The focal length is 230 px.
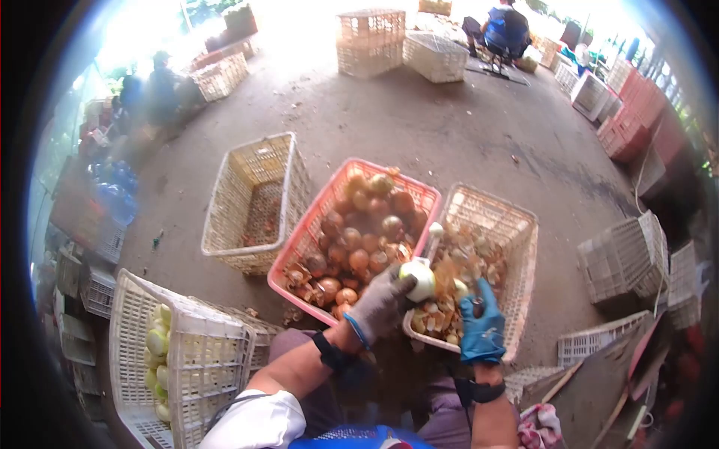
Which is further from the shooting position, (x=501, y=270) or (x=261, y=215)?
(x=261, y=215)

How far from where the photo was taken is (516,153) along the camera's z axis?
1189 millimetres

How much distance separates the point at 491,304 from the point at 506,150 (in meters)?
1.186

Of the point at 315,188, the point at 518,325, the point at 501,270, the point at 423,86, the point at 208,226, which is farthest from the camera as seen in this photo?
the point at 423,86

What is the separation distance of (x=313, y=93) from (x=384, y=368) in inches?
67.39

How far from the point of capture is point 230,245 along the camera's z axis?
810 mm

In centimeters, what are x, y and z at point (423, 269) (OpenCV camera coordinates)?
(7.3, 6.3, 37.6)

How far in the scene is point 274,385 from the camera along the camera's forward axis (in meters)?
0.273

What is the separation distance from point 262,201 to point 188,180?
2.497 feet

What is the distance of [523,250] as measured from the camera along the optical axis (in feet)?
2.408

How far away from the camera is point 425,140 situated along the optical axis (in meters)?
1.198

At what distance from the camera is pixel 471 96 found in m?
1.436

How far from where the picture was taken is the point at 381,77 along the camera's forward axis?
145.0 cm

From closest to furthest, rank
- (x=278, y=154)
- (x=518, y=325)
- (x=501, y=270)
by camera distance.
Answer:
(x=518, y=325), (x=501, y=270), (x=278, y=154)

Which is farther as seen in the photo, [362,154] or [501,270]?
[362,154]

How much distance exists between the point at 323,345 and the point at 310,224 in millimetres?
446

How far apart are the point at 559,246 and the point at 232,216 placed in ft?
5.161

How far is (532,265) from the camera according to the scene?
2.038ft

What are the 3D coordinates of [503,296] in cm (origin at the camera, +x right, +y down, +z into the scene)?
(46.4, 24.0, 74.9)

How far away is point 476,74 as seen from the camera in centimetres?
161.1

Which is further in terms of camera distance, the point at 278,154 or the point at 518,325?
the point at 278,154

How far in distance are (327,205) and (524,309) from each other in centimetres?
71.1

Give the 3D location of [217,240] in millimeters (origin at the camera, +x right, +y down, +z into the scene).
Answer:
(-612, 32, 715)
